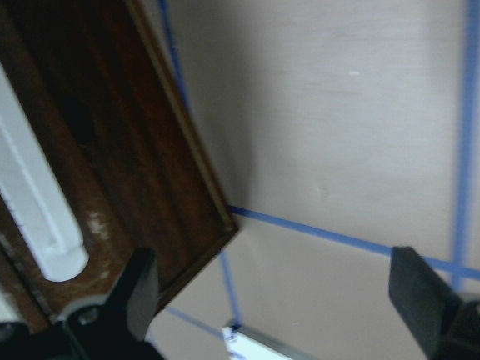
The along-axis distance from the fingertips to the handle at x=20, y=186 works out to 8 cm.
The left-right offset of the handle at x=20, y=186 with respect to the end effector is 15 cm left.
